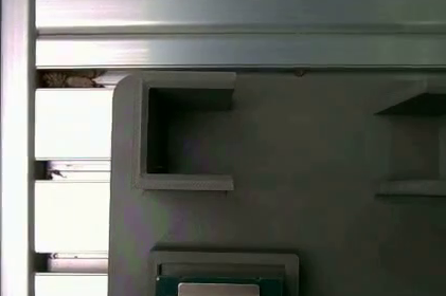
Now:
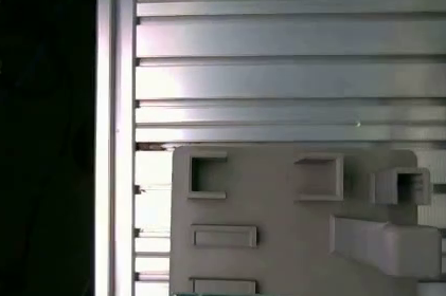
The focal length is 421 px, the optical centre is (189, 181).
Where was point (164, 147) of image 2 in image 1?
[99, 82]
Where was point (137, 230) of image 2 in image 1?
[41, 256]
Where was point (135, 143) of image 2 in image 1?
[35, 73]
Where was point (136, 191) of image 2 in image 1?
[38, 174]
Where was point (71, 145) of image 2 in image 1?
hidden
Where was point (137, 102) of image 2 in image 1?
out of view
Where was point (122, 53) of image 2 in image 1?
out of view
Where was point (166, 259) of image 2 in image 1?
out of view
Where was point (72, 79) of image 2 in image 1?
hidden
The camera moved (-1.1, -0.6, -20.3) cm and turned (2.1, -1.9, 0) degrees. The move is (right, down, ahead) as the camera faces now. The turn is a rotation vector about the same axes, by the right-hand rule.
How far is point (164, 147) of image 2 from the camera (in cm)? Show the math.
In image 1: (99, 82)
Lens distortion: small
With the camera's turn undone = (99, 82) rotated by (-2.1, 1.9, 0) degrees = (114, 99)
Disparity in x = 114 - 164 = -50 px
Pixels from centre = 114 - 189 = -75 px
Depth = (focal length * move right - pixels from centre * move ahead) / disparity = (421 * (-1.1) - (-75) * (-20.3)) / (-50) = (-463.1 - 1522.5) / (-50) = -1985.6 / (-50) = 39.7 cm
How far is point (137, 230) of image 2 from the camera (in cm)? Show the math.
In image 1: (41, 256)
Lens distortion: small
With the camera's turn undone = (41, 256) rotated by (-2.1, 1.9, 0) degrees = (56, 271)
Disparity in x = 56 - 137 = -81 px
Pixels from centre = 56 - 189 = -133 px
Depth = (focal length * move right - pixels from centre * move ahead) / disparity = (421 * (-1.1) - (-133) * (-20.3)) / (-81) = (-463.1 - 2699.9) / (-81) = -3163 / (-81) = 39.0 cm
